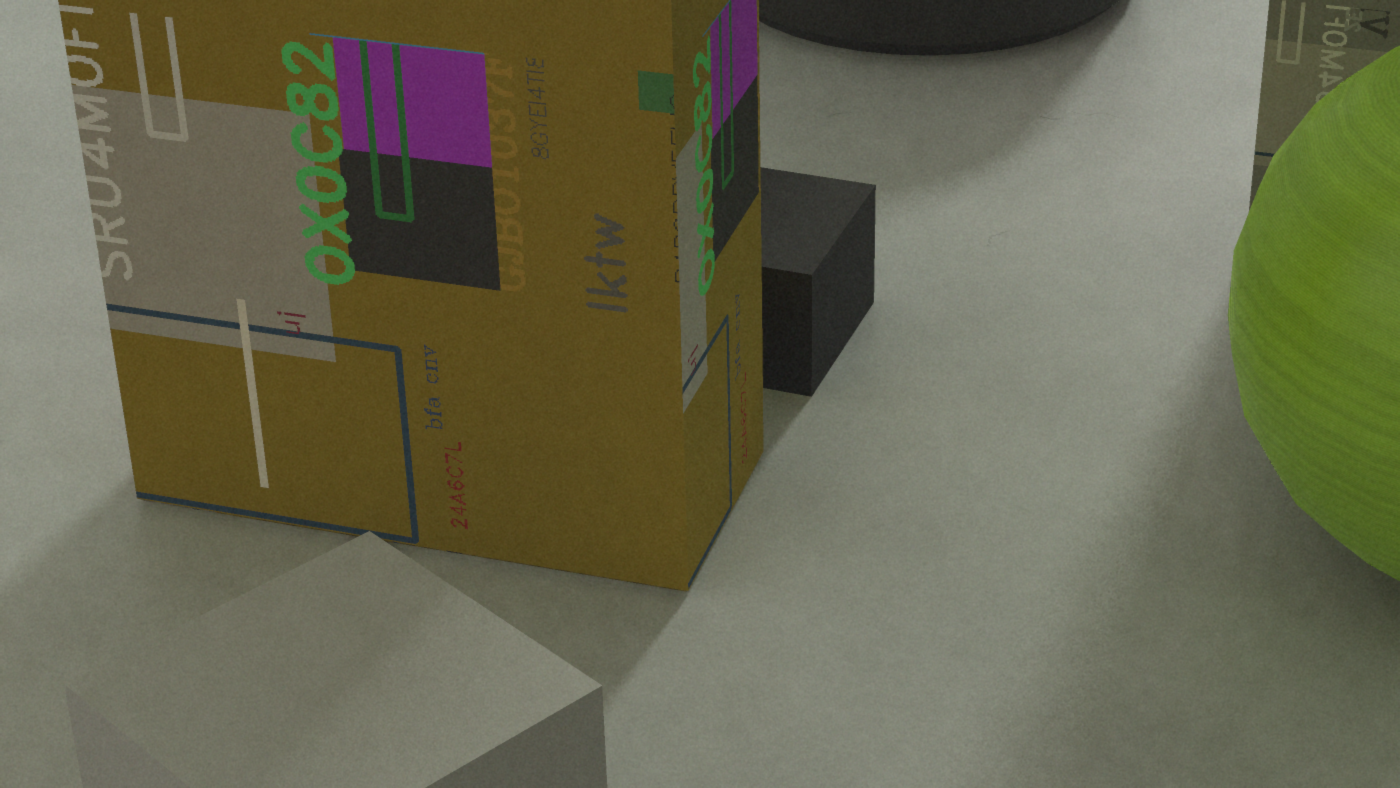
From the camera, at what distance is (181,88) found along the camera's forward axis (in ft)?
1.184

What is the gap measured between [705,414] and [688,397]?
10mm

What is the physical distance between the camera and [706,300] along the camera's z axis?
0.366 meters

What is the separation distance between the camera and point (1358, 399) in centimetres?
33.9

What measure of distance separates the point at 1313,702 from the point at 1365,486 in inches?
1.23

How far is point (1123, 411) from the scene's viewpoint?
1.373 ft

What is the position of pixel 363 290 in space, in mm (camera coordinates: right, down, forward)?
(-47, -14, 369)

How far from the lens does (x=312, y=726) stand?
0.945ft

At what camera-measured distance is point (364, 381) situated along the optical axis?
377 mm

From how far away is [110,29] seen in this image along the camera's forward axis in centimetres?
35.9

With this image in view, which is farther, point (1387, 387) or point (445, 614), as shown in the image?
point (1387, 387)

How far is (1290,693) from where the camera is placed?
0.357 meters

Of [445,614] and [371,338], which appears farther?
[371,338]

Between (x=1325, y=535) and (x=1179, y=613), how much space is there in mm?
30

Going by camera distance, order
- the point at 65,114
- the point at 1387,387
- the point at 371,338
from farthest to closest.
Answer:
the point at 65,114
the point at 371,338
the point at 1387,387

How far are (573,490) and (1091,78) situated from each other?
191mm

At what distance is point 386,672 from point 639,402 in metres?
0.079

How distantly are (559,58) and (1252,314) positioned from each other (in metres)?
0.099

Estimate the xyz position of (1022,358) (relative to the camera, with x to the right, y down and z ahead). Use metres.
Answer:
(0.052, -0.006, 0.433)

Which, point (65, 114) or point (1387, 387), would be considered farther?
point (65, 114)

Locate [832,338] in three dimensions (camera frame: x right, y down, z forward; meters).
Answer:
(0.021, -0.009, 0.430)

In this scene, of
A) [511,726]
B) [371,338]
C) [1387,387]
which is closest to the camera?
[511,726]

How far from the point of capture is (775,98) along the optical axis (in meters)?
0.519
